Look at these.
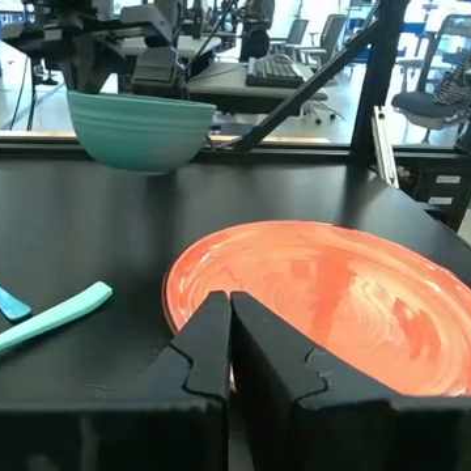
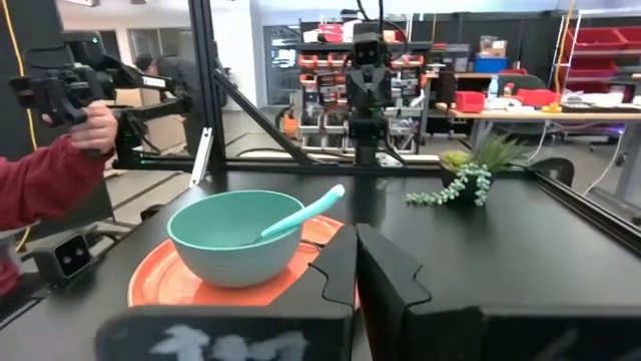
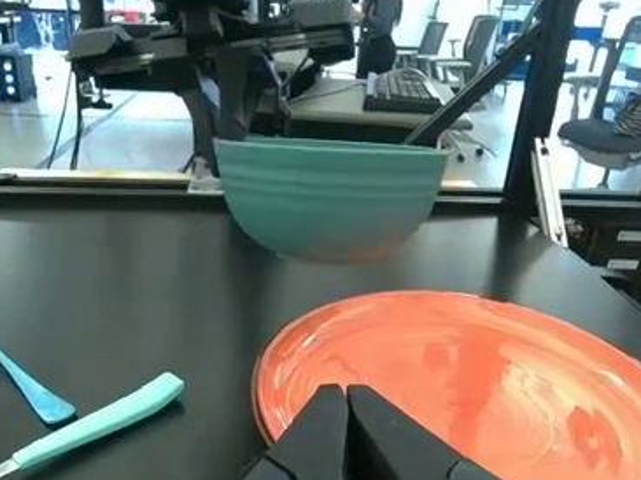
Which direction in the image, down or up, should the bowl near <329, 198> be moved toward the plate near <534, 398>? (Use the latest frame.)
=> down
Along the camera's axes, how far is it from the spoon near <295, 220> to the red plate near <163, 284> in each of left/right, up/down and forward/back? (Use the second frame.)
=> left by 6.0 inches / down by 3.0 inches / forward by 1.1 inches
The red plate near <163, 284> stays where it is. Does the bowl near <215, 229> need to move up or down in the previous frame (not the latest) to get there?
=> down
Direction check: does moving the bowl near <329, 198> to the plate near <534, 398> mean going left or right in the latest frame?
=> right
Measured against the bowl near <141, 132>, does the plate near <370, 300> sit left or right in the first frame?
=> right
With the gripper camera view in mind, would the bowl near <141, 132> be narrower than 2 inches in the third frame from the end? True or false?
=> false
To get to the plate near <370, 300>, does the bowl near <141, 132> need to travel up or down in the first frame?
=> down
